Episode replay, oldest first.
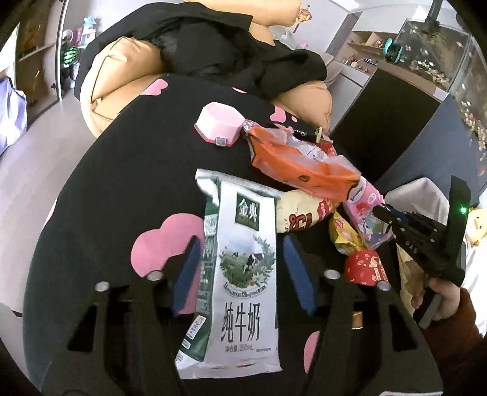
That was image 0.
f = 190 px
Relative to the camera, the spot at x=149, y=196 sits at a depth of 16.0 cm.
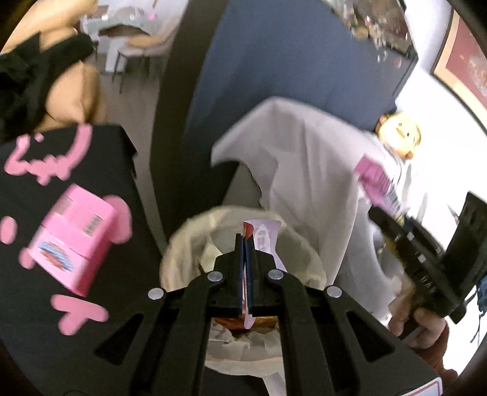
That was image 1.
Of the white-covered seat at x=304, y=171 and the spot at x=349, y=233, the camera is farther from the white-covered seat at x=304, y=171.
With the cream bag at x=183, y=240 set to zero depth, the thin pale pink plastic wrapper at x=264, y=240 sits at -7.8 cm.
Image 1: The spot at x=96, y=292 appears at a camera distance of 14.0 cm.
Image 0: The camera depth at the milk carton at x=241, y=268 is 12.6 cm.
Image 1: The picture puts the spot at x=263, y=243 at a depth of 13.6 cm.
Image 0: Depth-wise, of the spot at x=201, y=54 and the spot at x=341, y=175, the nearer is the spot at x=341, y=175.
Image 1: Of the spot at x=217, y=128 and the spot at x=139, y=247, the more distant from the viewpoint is the spot at x=217, y=128.
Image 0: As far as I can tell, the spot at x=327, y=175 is 19.5 cm from the camera.
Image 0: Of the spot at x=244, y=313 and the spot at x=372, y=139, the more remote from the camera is the spot at x=372, y=139.
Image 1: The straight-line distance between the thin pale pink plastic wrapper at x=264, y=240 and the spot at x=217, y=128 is 32.2 cm.
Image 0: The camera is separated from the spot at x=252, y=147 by 20.2 cm.
